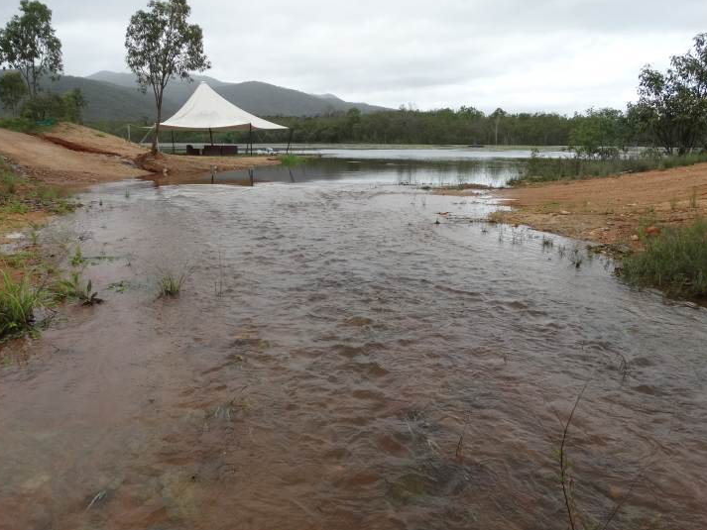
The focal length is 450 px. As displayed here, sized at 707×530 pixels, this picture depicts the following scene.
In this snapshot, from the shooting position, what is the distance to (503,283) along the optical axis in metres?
5.97

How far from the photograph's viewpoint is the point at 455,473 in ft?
8.61

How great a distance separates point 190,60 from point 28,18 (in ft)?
69.0

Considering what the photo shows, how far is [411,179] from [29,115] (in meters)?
27.5

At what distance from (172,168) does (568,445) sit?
27.0 meters

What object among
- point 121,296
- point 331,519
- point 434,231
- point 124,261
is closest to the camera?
point 331,519

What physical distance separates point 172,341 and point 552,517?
333 centimetres

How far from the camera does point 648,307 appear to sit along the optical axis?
5179mm

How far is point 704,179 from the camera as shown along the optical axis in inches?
438

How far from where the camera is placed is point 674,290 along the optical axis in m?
5.64

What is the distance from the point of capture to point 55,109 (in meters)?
31.4

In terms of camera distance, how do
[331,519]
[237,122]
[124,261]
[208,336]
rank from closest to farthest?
[331,519], [208,336], [124,261], [237,122]

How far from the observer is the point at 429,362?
12.8 ft

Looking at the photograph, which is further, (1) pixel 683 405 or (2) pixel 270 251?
(2) pixel 270 251

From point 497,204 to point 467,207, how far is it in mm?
1000

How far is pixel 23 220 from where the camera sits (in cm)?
903

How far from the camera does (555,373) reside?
3.73 meters

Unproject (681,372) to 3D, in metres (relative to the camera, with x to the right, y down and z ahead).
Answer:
(2.66, 0.87, 3.77)

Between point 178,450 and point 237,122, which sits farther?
point 237,122

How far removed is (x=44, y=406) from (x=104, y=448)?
2.61 ft

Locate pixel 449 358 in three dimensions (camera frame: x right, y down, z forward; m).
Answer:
(0.83, 0.81, 3.98)

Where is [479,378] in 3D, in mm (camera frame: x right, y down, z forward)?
(997, 903, 3640)

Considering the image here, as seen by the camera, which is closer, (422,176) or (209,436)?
(209,436)
